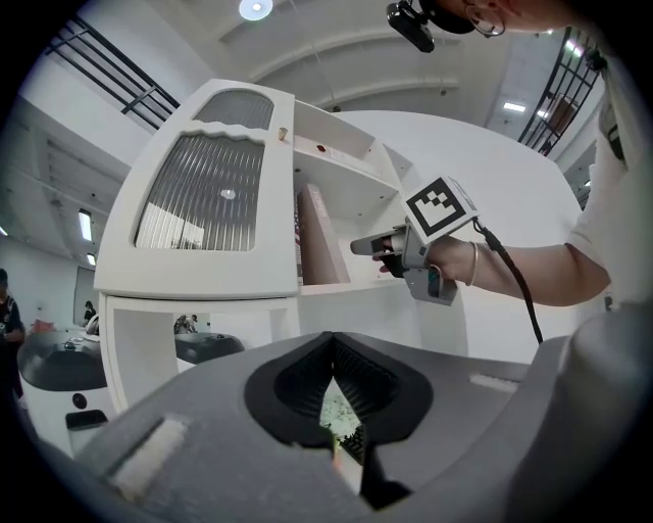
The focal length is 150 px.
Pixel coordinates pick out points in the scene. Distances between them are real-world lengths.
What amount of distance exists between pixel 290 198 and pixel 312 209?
0.125 m

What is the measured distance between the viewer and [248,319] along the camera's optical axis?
1033 mm

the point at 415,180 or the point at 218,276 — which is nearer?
the point at 218,276

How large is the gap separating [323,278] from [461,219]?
29.5 centimetres

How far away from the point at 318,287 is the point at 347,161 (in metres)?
0.360

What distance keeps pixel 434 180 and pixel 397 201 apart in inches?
15.53

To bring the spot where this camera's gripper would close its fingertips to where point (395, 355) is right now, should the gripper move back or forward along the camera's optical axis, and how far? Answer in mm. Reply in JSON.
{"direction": "back", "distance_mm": 40}

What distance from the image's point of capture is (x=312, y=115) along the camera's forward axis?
1.488 ft

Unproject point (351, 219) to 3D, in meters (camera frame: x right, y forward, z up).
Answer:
(0.103, 0.651, 0.175)

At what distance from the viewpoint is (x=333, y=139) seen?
0.562 meters

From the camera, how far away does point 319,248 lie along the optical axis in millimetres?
369

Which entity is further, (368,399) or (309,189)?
(309,189)

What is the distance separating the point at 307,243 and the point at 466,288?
27.23 inches

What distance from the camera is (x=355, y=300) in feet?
2.277

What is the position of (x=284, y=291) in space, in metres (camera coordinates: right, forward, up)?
(-0.060, 0.204, -0.044)

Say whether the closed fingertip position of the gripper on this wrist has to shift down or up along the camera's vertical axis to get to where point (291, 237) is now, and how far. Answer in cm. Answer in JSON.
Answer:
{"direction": "up", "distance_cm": 8.7}

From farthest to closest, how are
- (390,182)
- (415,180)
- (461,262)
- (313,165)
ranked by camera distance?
(415,180)
(390,182)
(313,165)
(461,262)

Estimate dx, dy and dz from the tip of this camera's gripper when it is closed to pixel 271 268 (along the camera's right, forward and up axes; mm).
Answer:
(-85, 94, 41)

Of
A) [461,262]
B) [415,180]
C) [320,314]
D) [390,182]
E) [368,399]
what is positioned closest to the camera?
[368,399]

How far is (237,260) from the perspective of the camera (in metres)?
0.185

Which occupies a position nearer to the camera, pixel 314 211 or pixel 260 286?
pixel 260 286

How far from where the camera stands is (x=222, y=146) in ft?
0.726

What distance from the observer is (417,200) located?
0.162 metres

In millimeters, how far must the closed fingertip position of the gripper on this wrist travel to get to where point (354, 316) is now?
607

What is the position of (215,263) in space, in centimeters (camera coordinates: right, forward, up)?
(-14.3, 17.1, -0.5)

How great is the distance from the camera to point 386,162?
0.534 metres

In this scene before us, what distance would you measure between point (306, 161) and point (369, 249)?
0.919ft
